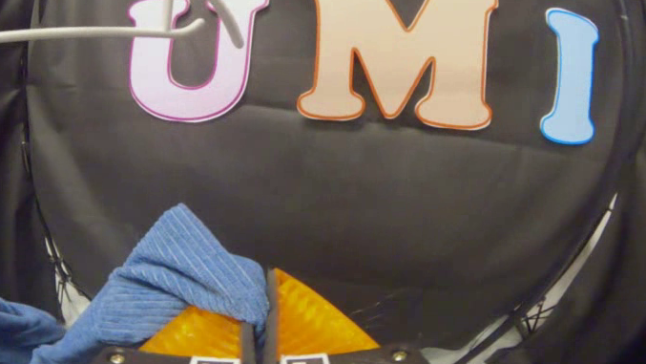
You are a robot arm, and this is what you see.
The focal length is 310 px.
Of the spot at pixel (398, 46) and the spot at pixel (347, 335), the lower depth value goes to the spot at pixel (347, 335).
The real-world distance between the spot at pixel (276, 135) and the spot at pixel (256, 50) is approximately 17.7 cm.
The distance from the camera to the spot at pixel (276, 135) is 52.6 cm.
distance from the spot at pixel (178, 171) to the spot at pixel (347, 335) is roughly 54.7 cm
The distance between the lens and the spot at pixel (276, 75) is 49.3 cm.
